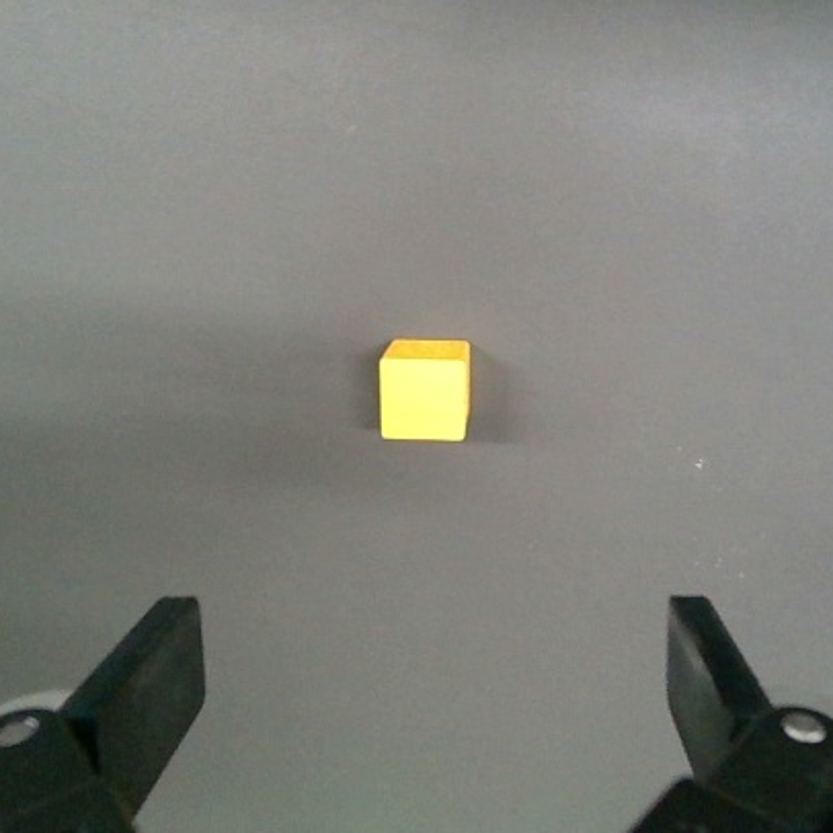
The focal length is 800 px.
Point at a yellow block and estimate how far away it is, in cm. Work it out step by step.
Pixel: (421, 372)
Opposite edges: (380, 389), (468, 389)
Size in the image = 468 - 380 = 88 px
Actual size ≈ 5.2 cm
Depth = focal length × actual size / size in the image = 800 × 5.2 / 88 = 47.3 cm
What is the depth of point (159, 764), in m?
0.130
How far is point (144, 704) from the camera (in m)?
0.126
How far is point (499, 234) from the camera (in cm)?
49.6
